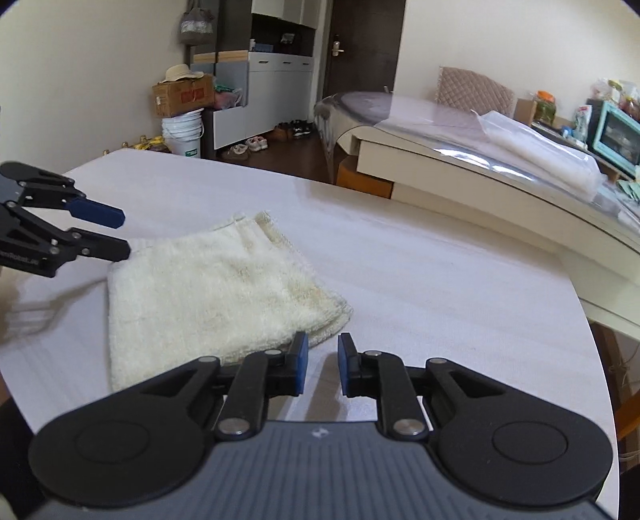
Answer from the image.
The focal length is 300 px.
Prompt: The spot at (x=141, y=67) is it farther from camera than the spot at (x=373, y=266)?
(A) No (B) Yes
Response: B

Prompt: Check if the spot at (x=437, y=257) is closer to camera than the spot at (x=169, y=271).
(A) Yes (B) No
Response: B

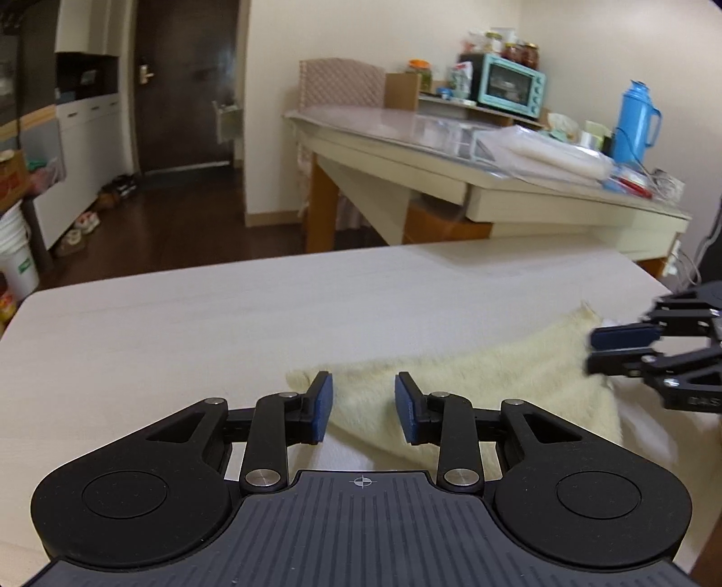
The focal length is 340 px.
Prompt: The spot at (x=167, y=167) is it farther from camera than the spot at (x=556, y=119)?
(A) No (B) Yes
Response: B

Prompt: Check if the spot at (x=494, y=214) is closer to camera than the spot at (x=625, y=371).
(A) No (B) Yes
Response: A

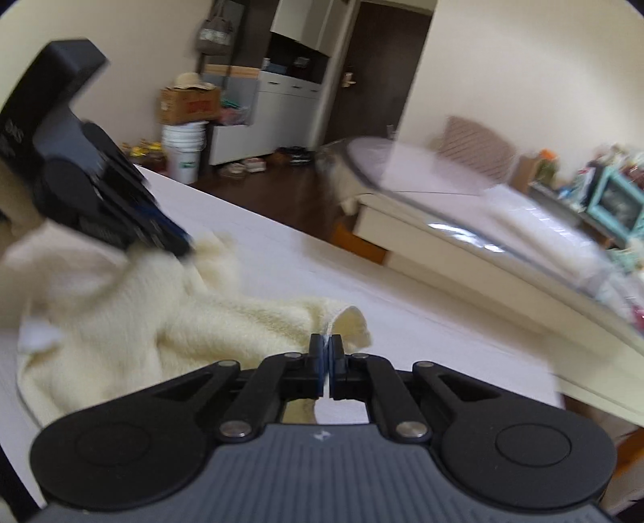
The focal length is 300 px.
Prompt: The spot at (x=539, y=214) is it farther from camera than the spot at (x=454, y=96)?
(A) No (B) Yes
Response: A

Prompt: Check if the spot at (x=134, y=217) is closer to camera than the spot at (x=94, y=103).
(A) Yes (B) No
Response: A

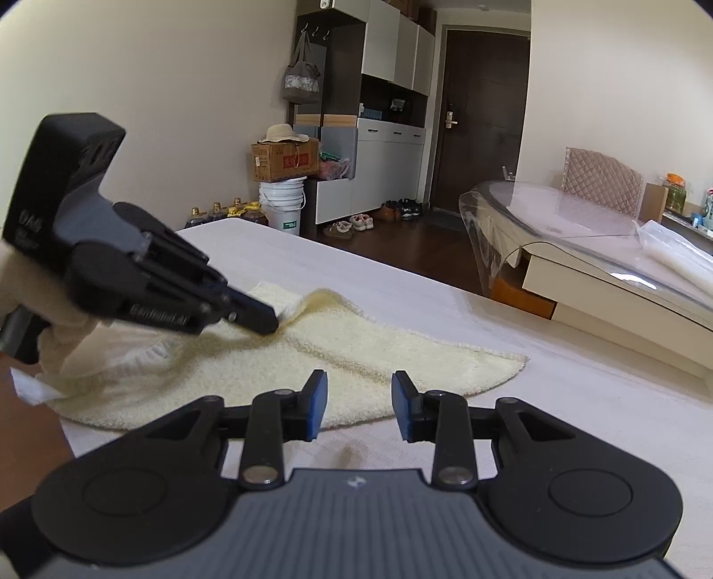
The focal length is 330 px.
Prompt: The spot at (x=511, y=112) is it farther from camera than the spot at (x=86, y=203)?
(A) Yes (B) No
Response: A

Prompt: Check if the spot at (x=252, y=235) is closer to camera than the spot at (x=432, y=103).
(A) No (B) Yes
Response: B

